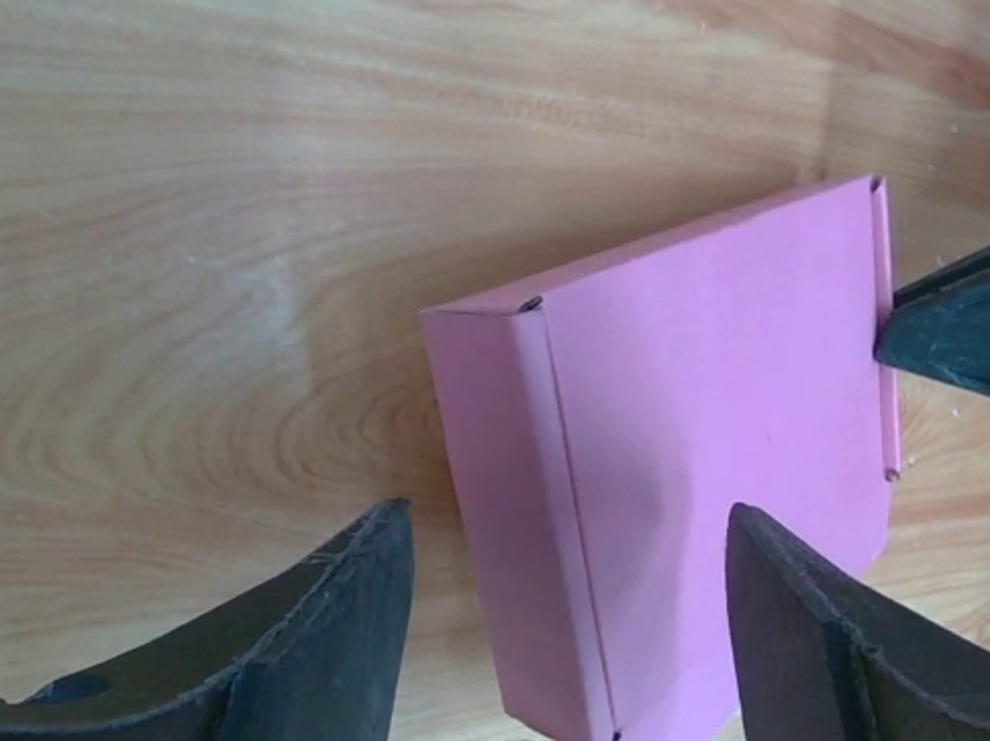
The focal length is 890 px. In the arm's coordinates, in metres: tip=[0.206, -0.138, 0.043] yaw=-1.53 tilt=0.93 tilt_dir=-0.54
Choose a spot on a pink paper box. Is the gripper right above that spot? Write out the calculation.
Pink paper box: at (664, 384)
Where the gripper would land: (567, 517)
Gap right in the image: about 0.019 m
Gap up in the image: about 0.021 m
Image right, in the arm's axes = (cos(yaw), sin(yaw)) = (cos(-1.53), sin(-1.53)) = (0.041, -0.999)
Image up, in the arm's axes = (-sin(yaw), cos(yaw)) = (0.999, 0.041)
Move = gap right * image right + gap up * image up = 0.019 * (0.041, -0.999) + 0.021 * (0.999, 0.041) = (0.022, -0.018) m
Goal = tip + move = (0.206, -0.138) + (0.022, -0.018) = (0.228, -0.156) m
Distance to move = sqrt(0.022^2 + (-0.018)^2) = 0.028 m
Lined up (within 0.02 m)? 0.028 >= 0.02, so no
